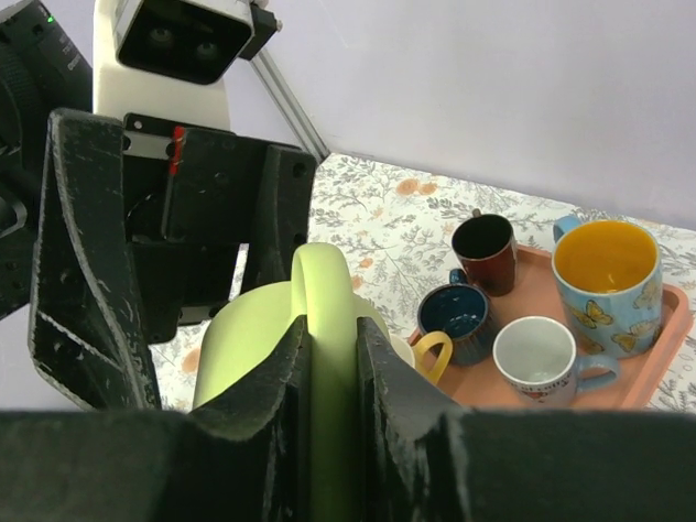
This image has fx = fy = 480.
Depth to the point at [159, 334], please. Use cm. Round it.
around 22cm
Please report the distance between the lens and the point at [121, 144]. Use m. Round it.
around 0.17m
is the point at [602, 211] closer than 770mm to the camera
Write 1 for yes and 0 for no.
1
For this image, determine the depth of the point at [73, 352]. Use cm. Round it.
around 18cm
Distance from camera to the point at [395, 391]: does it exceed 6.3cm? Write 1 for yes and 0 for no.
1
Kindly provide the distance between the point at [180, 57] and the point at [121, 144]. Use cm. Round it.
around 4cm
